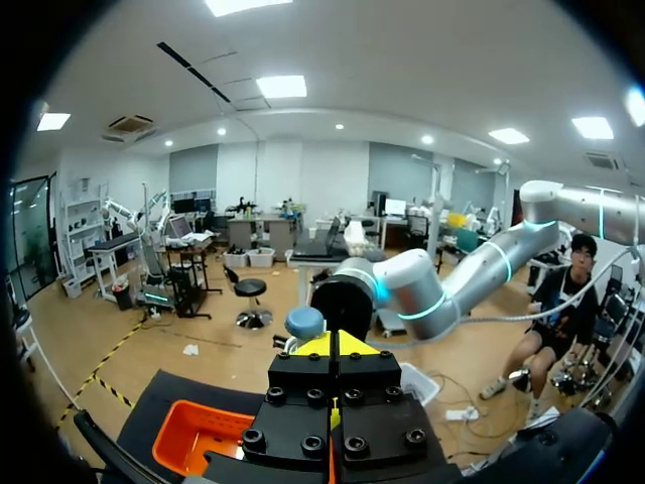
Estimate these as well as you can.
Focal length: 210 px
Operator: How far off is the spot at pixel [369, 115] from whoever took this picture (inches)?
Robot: about 113 inches
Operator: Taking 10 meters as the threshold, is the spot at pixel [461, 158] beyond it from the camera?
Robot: no
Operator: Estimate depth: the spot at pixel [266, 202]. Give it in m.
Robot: about 4.52 meters
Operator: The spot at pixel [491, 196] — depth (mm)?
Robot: about 4963 millimeters
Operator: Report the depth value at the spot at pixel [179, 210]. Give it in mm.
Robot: about 4265 millimeters
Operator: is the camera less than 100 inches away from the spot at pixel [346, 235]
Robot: yes
